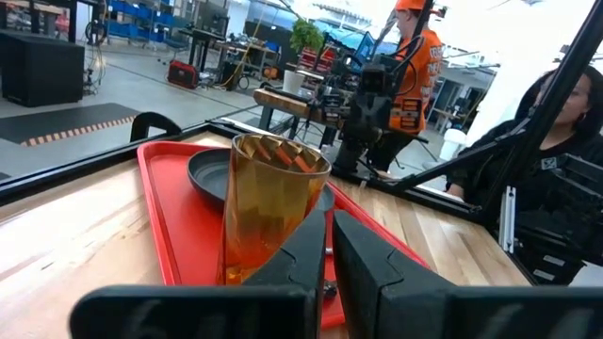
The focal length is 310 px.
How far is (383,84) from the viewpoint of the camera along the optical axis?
57.8 cm

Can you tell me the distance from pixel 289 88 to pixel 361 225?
201.7cm

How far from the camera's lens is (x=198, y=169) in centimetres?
51.8

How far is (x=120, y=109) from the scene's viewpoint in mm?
3375

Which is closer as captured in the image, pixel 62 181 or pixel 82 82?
pixel 62 181

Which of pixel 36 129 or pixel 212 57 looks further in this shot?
pixel 212 57

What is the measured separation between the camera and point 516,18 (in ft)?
15.331

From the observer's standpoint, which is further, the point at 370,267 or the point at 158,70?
the point at 158,70

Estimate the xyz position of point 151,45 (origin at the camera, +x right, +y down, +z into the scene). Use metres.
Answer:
(-2.864, -2.380, 5.695)

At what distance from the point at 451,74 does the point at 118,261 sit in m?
5.911

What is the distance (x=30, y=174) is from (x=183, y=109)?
3950 mm

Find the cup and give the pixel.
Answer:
[268, 212]

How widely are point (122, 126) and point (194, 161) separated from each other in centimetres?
294.5

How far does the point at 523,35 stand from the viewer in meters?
4.611

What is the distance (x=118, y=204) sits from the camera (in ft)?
1.317

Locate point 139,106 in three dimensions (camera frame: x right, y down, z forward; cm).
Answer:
(-195.4, -77.8, 362.3)

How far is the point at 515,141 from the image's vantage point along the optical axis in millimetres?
671

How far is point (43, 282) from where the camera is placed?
272mm
